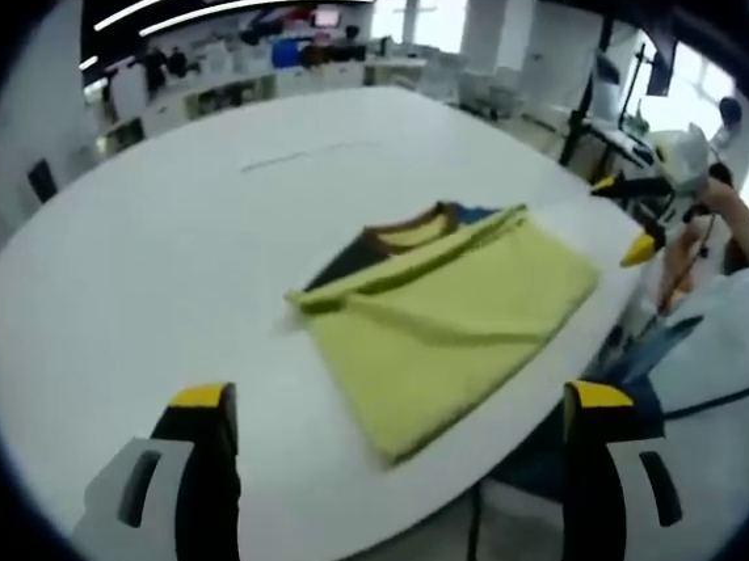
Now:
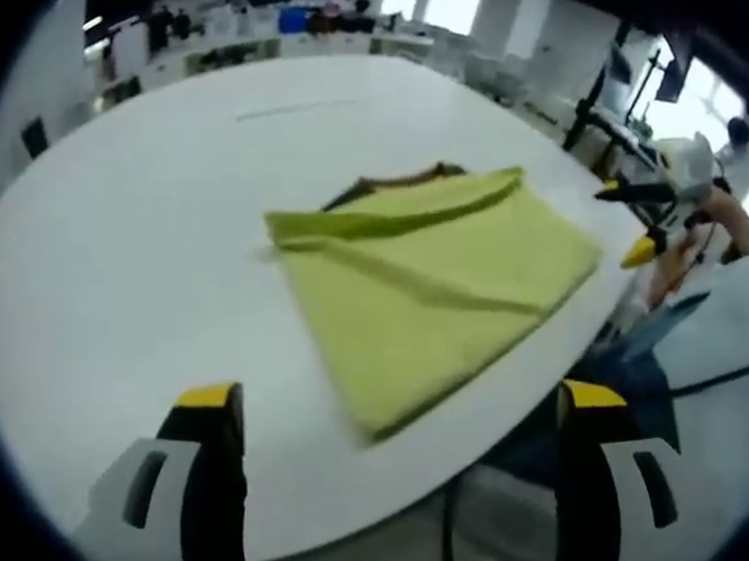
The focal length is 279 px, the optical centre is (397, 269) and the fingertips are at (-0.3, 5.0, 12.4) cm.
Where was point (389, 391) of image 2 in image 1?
[402, 422]
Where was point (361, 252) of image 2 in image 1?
[371, 305]
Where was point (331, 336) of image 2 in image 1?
[350, 381]
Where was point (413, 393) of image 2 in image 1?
[424, 422]
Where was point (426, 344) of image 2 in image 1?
[433, 380]
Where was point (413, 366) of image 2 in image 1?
[423, 400]
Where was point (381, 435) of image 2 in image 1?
[399, 459]
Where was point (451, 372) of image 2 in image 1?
[456, 403]
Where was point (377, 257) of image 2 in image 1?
[385, 307]
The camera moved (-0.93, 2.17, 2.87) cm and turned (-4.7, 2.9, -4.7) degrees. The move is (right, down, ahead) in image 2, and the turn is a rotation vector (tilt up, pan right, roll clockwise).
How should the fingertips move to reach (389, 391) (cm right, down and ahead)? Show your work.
In image 1: (402, 422)
Lens distortion: too large to triangulate
Depth by eye ≈ 16.9 cm
Right of the camera ≈ -0.5 cm
Down from the camera ≈ 7.9 cm
Offset = (right, down, depth) - fingertips = (-0.5, 7.9, 16.9) - (-0.3, 5.0, 12.4) = (-0.2, 2.9, 4.5) cm
Between the fingers? no
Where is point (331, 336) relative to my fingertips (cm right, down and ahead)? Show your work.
In image 1: (350, 381)
Lens distortion: too large to triangulate
Depth by eye ≈ 18.6 cm
Right of the camera ≈ -4.6 cm
Down from the camera ≈ 4.6 cm
Offset = (right, down, depth) - fingertips = (-4.6, 4.6, 18.6) - (-0.3, 5.0, 12.4) = (-4.3, -0.4, 6.2) cm
Between the fingers? no
